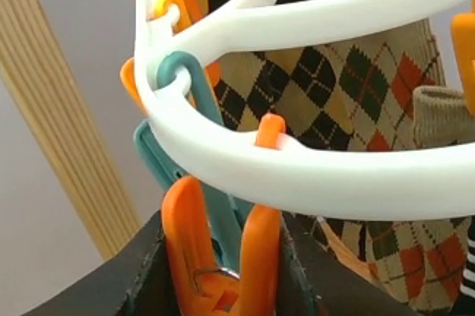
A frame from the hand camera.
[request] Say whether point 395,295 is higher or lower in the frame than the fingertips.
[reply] Lower.
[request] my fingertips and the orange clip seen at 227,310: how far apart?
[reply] 3.2 centimetres.
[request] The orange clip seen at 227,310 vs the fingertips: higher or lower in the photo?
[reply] Lower.
